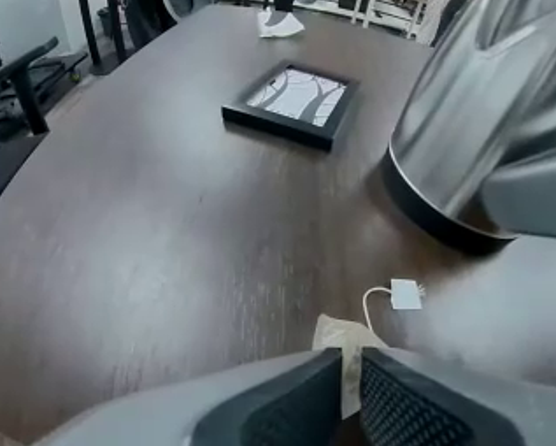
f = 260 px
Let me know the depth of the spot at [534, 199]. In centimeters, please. About 6.6 centimeters from the camera.
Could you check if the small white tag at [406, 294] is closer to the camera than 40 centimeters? yes
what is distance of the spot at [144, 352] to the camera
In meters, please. Close to 0.151 meters.
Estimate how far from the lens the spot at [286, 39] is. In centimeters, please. About 37.6 centimeters.
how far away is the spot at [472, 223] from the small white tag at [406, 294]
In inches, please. About 2.9 inches.
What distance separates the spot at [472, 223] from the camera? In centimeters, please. Close to 15.9 centimeters.
